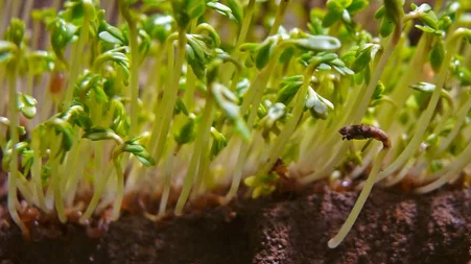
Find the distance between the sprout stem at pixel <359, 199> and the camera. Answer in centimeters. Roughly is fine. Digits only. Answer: 12
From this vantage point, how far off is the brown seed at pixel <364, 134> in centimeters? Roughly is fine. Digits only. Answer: 12
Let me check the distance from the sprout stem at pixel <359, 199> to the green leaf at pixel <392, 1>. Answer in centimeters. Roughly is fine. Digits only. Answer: 3
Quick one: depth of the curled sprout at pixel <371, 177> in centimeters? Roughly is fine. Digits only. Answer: 12
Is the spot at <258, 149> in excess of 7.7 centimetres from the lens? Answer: yes
